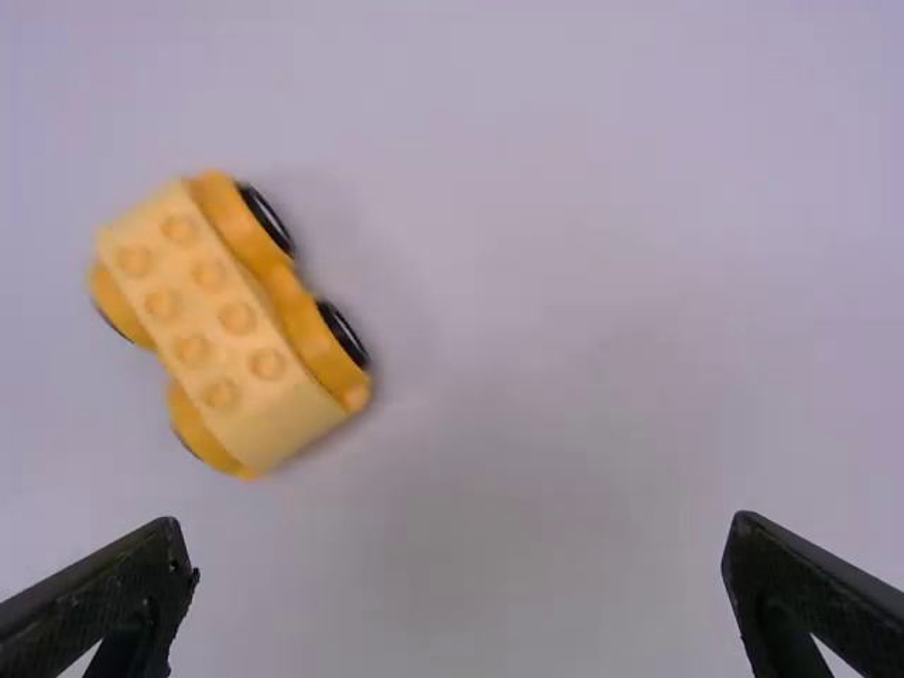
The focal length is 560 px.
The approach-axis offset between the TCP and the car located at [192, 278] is 3.3 in.
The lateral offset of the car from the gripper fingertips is 3.1 in to the left.
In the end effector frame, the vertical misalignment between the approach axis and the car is 0.8 in up.
